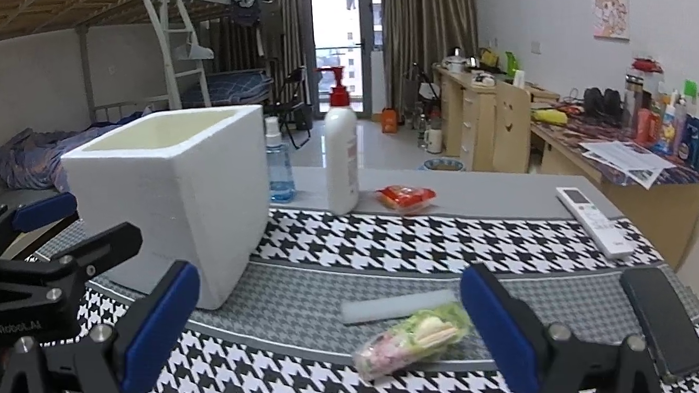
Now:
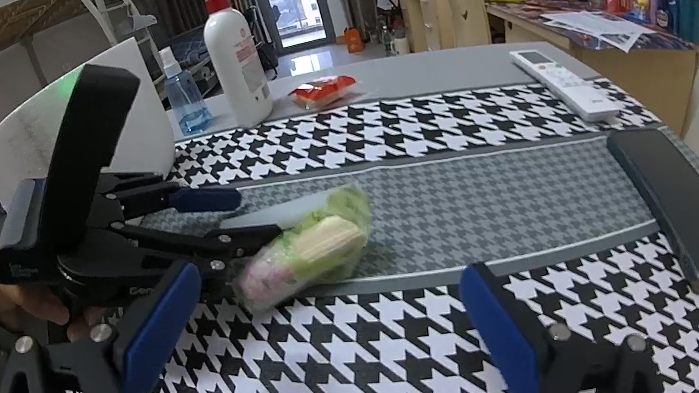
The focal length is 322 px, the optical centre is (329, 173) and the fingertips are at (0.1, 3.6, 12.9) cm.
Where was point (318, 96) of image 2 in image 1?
[406, 203]
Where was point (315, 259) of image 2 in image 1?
[427, 346]
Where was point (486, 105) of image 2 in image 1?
[536, 236]
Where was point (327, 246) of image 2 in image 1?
[435, 338]
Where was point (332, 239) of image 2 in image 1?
[439, 334]
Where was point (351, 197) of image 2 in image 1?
[455, 307]
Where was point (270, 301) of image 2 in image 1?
[387, 371]
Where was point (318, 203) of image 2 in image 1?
[422, 303]
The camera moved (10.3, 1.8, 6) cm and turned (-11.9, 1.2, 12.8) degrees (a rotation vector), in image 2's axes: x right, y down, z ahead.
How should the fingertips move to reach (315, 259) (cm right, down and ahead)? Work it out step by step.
Match in image 1: (427, 346)
Lens distortion: too large to triangulate
Depth by eye ≈ 16.0 cm
Right of the camera = (x − centre x) × depth ÷ focal length = (315 − 329) × 16.0 ÷ 322 = -0.7 cm
Down from the camera = (y − centre y) × depth ÷ focal length = (259 − 173) × 16.0 ÷ 322 = 4.3 cm
From the fingertips = (right, down, depth) − fingertips = (-0.7, 4.3, 16.0) − (0.1, 3.6, 12.9) = (-0.8, 0.7, 3.1) cm
Between the fingers? no
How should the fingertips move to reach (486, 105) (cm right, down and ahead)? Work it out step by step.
Match in image 1: (536, 236)
Lens distortion: too large to triangulate
Depth by eye ≈ 29.7 cm
Right of the camera ≈ 16.2 cm
Down from the camera ≈ -7.0 cm
From the fingertips = (right, down, depth) − fingertips = (16.2, -7.0, 29.7) − (0.1, 3.6, 12.9) = (16.1, -10.6, 16.8) cm
Between the fingers? no
